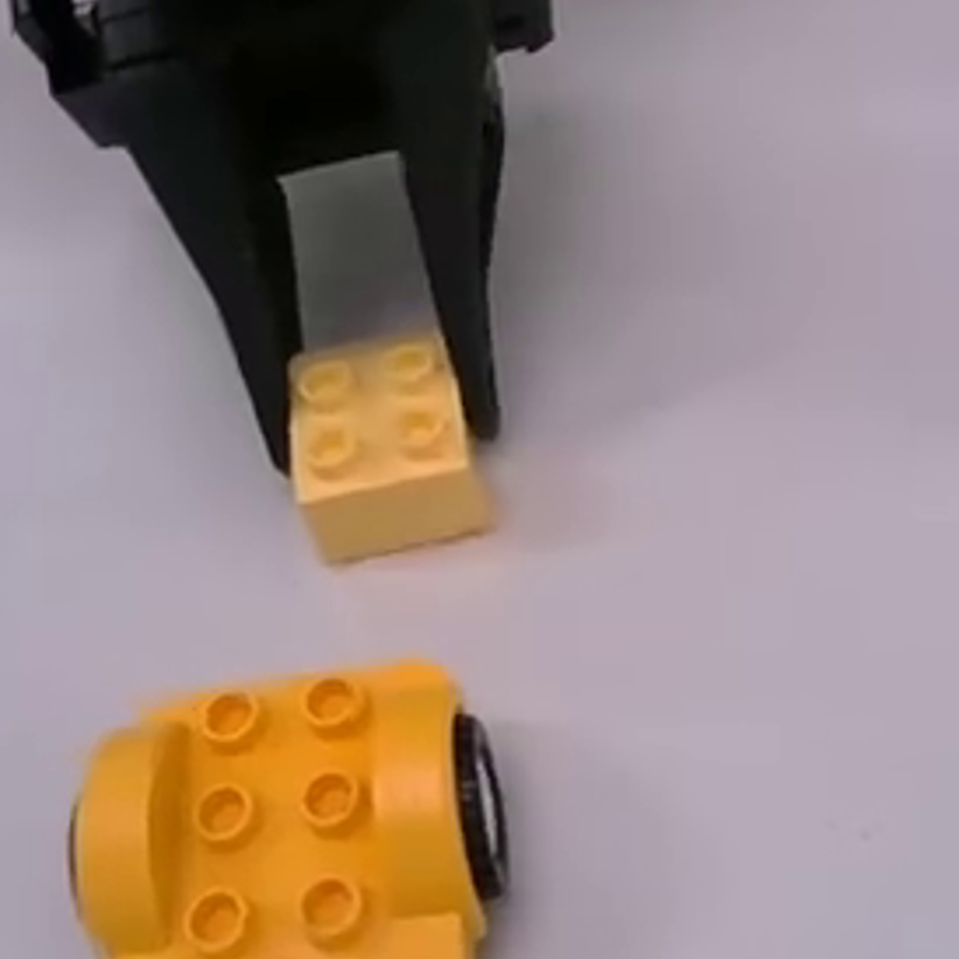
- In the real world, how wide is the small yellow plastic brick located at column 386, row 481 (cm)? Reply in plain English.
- A gripper closing on the small yellow plastic brick located at column 386, row 481 needs an opening of about 3 cm.
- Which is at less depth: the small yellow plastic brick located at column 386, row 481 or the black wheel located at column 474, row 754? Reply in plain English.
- Looking at the small yellow plastic brick located at column 386, row 481 and the black wheel located at column 474, row 754, what sits nearer the lens is the black wheel.
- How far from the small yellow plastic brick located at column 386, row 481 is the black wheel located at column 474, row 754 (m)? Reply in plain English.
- Going straight from the black wheel located at column 474, row 754 to the small yellow plastic brick located at column 386, row 481 covers 0.06 m.
